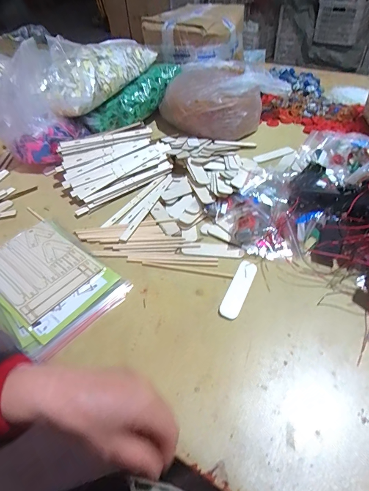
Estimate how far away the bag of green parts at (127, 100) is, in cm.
76.4
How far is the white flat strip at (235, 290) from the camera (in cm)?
44.8
